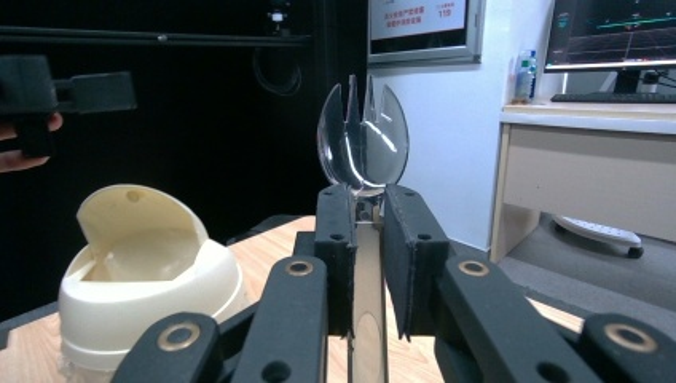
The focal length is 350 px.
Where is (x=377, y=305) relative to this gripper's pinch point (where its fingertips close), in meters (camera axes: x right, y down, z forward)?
(0.002, 0.024, -0.020)

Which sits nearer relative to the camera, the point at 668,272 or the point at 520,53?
the point at 520,53

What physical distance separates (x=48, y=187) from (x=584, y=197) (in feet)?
6.079

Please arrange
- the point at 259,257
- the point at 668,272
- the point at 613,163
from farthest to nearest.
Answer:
the point at 668,272
the point at 613,163
the point at 259,257

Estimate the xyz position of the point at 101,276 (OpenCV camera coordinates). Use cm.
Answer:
(-17.4, 6.3, 25.3)

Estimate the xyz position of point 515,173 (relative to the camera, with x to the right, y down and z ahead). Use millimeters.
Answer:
(741, -74, 1435)

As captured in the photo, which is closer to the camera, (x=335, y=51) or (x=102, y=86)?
(x=102, y=86)

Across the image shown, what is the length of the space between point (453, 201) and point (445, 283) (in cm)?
167.3

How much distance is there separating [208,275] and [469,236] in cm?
157.1

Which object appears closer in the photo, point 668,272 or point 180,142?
point 180,142

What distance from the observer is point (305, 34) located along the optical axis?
155.2cm

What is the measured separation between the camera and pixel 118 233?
270 mm

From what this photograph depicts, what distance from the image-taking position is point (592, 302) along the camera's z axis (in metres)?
1.318

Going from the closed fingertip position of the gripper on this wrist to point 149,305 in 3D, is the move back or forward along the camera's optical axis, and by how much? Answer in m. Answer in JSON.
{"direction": "forward", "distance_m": 0.115}

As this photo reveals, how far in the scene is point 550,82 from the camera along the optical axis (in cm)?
162.0

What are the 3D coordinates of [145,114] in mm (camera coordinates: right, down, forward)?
(-700, -281, 1260)

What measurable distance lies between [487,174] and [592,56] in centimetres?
65.2

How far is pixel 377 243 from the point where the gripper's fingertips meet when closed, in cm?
1.3

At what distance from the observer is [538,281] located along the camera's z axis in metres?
1.459

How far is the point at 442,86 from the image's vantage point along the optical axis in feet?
5.044

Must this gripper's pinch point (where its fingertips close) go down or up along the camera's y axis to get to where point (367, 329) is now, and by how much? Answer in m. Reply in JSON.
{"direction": "down", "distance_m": 0.028}

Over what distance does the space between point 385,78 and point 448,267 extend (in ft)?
5.890

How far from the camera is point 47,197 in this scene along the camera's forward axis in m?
1.114

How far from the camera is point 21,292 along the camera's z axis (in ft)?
3.672

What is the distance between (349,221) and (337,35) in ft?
5.366

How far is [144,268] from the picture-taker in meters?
0.257

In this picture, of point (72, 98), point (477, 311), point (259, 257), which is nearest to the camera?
point (477, 311)
